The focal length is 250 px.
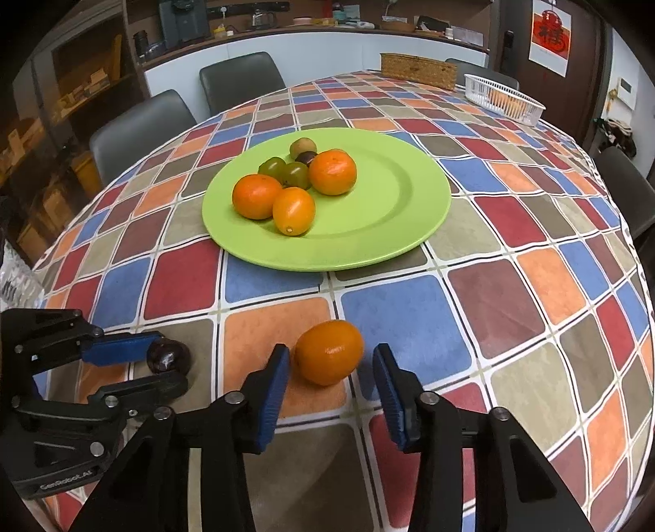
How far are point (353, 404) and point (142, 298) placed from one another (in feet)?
0.586

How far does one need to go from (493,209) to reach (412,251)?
0.378 ft

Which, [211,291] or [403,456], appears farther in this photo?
[211,291]

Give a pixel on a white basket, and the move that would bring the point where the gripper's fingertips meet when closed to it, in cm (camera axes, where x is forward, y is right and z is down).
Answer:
(503,98), offset (27.7, 44.7, -51.5)

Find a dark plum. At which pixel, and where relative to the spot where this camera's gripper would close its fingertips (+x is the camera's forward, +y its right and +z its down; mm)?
[168, 357], offset (-14, -93, 6)

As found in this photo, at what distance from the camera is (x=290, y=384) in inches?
4.99

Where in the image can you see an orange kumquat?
(328, 352)

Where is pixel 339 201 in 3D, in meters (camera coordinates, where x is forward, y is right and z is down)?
(0.205, 0.006, -0.068)

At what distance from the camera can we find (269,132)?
32.8 cm

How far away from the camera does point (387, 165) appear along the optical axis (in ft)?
0.765

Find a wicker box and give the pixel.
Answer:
[418,70]

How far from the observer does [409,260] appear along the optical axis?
0.563 feet

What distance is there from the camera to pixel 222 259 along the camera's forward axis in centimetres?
18.1

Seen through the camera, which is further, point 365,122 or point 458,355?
point 365,122

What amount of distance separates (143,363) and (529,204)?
1.288 ft

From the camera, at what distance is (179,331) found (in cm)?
14.7

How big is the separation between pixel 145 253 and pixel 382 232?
0.215m

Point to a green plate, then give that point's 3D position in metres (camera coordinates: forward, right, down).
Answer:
(401, 197), at (0.201, 0.060, -0.073)

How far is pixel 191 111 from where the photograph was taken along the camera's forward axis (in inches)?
28.79

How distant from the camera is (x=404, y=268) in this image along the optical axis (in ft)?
0.550

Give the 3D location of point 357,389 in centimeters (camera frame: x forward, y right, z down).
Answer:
(12.4, 1.4, 5.6)

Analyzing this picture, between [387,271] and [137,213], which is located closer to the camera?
[387,271]
